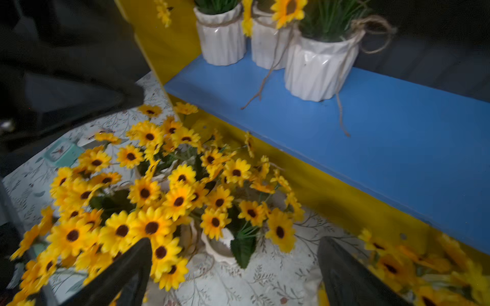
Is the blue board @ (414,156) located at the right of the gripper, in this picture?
Yes.
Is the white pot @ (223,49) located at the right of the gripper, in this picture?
No.
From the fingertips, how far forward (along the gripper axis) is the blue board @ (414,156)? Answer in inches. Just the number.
5.0
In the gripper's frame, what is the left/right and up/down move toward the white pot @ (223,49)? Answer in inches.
1.2 left; 4.0 up
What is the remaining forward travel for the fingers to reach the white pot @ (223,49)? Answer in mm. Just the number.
304
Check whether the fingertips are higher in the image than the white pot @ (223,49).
No.
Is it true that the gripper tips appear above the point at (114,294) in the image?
Yes.
